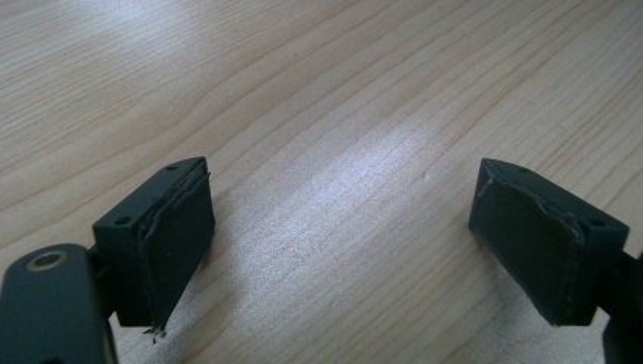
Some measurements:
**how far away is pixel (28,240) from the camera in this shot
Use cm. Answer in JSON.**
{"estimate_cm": 10.0}

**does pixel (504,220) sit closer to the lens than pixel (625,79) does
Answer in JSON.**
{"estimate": true}

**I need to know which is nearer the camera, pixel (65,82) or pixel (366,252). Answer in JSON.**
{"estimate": "pixel (366,252)"}

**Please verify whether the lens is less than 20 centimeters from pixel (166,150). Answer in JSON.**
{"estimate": true}

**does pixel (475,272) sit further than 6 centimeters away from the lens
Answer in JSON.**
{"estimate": true}

